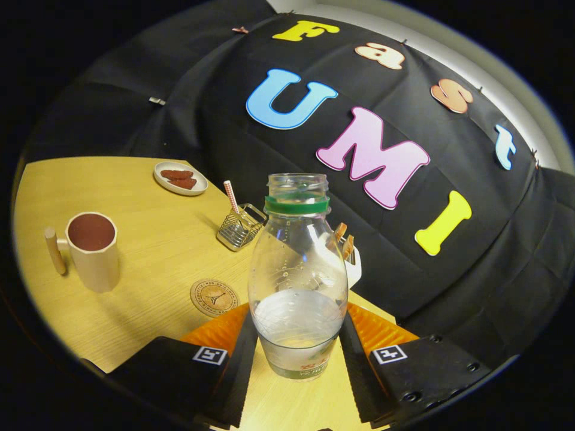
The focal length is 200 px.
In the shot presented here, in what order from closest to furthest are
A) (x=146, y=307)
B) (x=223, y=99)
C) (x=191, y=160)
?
1. (x=146, y=307)
2. (x=223, y=99)
3. (x=191, y=160)

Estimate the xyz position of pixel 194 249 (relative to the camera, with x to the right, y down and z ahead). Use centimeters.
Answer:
(-21.3, 8.8, 41.0)

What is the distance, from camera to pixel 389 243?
0.635 meters

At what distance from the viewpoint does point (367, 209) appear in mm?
634

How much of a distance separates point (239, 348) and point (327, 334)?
0.163 feet

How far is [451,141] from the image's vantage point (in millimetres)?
512

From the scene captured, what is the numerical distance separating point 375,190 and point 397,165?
0.132 metres

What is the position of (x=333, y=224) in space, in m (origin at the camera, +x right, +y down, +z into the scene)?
(0.161, 0.034, 0.668)

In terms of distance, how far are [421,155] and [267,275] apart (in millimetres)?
733

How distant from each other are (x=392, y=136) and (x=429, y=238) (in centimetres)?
45.8

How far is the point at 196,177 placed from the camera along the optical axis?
707 mm

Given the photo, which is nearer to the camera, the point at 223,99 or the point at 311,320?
the point at 311,320

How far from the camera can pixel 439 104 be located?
1.602 feet

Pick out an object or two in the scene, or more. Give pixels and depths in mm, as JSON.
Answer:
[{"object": "open plastic bottle", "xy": [297, 269], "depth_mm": 90}, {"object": "coaster", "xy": [214, 296], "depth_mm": 308}]

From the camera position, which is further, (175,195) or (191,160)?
(191,160)

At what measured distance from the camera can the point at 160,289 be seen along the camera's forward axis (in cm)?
25.7

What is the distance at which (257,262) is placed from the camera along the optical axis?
10.0 cm

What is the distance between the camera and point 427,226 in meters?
0.593
